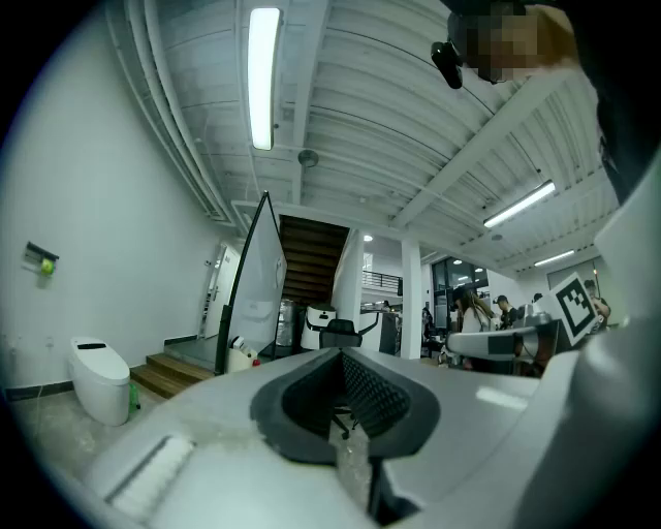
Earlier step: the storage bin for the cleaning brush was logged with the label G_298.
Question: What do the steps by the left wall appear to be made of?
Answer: Wood

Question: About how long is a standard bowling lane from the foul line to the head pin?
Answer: It is about 18.3 metres, or 60 feet, long.

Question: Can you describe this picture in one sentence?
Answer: A fisheye view of a large white-walled workspace with a toilet on the left, a staircase in the middle, people on the right and a pale surface with a dark-rimmed opening up close.

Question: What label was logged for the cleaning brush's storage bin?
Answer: G_298

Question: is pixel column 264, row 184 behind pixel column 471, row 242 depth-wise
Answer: no

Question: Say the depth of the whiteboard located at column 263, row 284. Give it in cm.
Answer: approx. 93 cm

